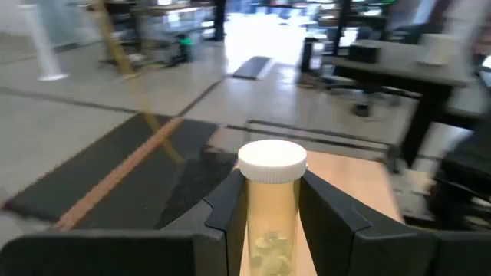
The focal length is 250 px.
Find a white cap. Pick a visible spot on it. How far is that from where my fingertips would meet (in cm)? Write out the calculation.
Where the fingertips would meet: at (270, 183), depth ≈ 11.0 cm
White cap: at (271, 158), depth ≈ 9.1 cm
Ahead = object depth - fingertip depth = 9.1 - 11.0 = -1.9 cm
Right of the fingertips ≈ -0.1 cm
Down from the fingertips ≈ -1.3 cm
Distance = √(ahead² + right² + down²) = √((-1.9)² + (-0.1)² + (-1.3)²) = 2.3 cm
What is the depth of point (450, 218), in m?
0.420
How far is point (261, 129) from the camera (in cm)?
245.2
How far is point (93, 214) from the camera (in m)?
1.434
